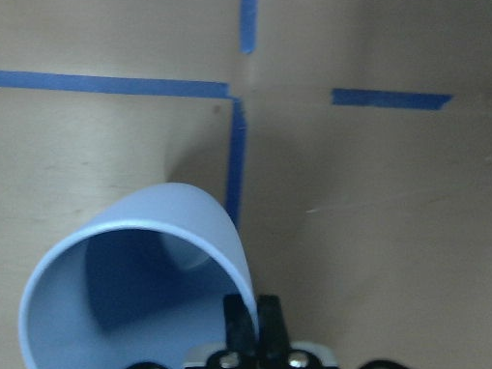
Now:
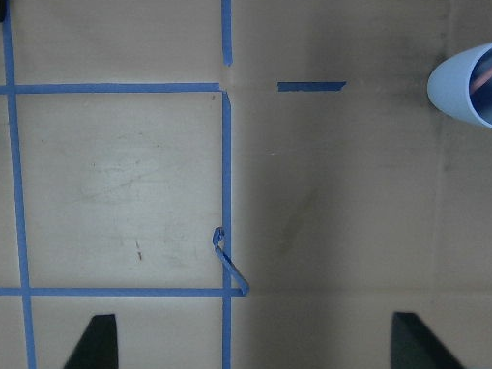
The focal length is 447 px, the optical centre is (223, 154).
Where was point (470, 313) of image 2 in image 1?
out of view
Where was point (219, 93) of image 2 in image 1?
[228, 101]
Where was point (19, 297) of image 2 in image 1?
out of view
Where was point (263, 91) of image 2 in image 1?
[305, 102]
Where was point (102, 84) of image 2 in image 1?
[20, 72]
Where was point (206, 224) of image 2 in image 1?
hidden
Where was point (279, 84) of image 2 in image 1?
[335, 92]
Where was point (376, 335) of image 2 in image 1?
out of view
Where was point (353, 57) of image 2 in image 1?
[468, 53]
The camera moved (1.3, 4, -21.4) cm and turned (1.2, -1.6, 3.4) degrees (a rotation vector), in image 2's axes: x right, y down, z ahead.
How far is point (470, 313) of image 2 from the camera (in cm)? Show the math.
Same point in image 1: out of view, so can't triangulate
Estimated depth ≈ 52.3 cm
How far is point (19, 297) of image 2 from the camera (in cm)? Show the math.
Same point in image 1: out of view, so can't triangulate
Estimated depth ≈ 53.4 cm
